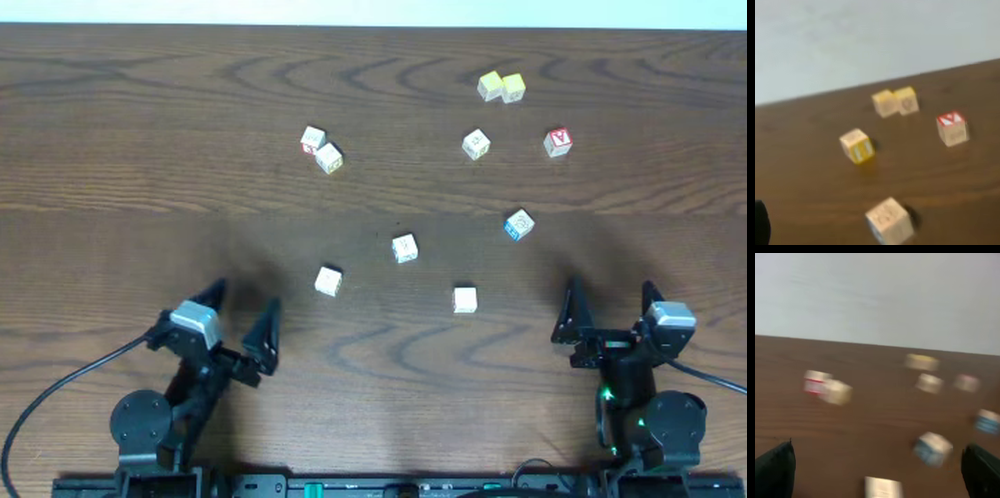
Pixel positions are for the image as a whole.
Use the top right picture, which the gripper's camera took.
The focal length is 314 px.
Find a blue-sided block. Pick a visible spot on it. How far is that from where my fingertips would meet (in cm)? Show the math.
Where the fingertips would meet: at (916, 226), depth ~ 9.5 cm
Blue-sided block: at (889, 222), depth ~ 27.8 cm
Forward = object depth - fingertip depth = 27.8 - 9.5 = 18.3 cm
Right of the fingertips ~ -2.4 cm
Down from the fingertips ~ 6.4 cm
Distance = sqrt(forward**2 + right**2 + down**2) = sqrt(18.3**2 + (-2.4)**2 + 6.4**2) = 19.5 cm
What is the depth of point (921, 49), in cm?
58.8
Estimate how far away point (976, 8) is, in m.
0.549
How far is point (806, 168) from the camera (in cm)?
42.5
